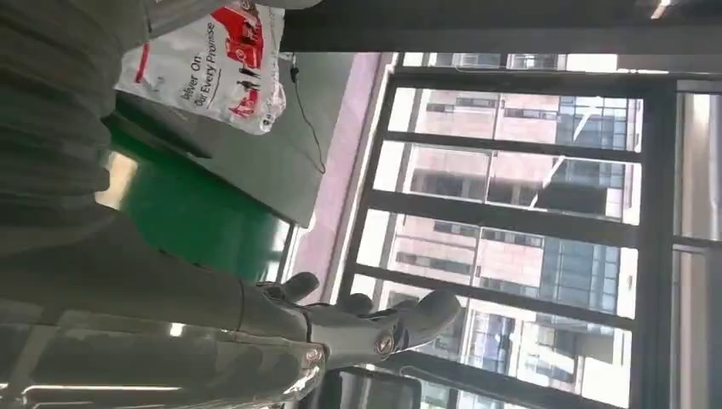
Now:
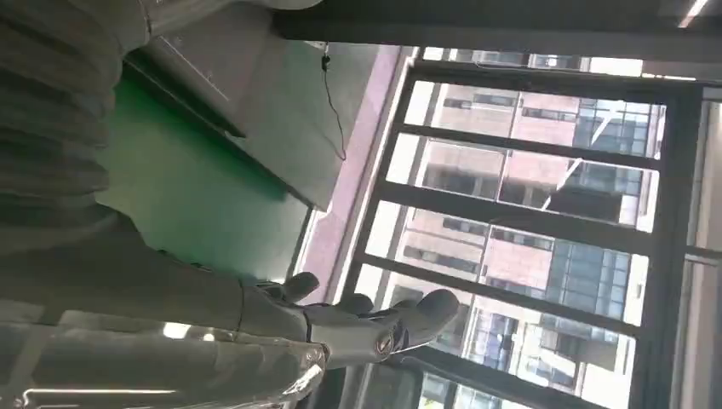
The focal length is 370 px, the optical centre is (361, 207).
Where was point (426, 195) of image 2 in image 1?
[414, 201]
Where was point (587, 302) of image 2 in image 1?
[580, 296]
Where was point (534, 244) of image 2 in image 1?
[525, 242]
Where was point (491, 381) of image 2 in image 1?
[491, 384]
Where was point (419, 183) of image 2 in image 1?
[407, 189]
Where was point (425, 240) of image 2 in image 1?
[417, 246]
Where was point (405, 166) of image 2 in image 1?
[392, 173]
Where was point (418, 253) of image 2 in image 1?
[411, 258]
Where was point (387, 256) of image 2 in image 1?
[380, 265]
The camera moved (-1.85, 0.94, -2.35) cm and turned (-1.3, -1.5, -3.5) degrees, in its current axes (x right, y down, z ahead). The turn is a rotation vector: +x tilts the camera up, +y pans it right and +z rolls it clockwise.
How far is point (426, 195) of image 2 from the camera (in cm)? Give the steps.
In image 1: (414, 201)
Lens distortion: small
Without the rotation = (414, 201) rotated by (1.3, 1.5, 3.5) degrees = (424, 196)
Shift in x = 424 - 426 = -2 px, too small to triangulate
Depth by eye ≈ 331.4 cm
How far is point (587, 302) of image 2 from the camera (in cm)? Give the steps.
In image 1: (580, 296)
Lens distortion: small
Without the rotation = (580, 296) rotated by (1.3, 1.5, 3.5) degrees = (586, 302)
Shift in x = 586 - 587 = -1 px, too small to triangulate
Depth by eye ≈ 265.9 cm
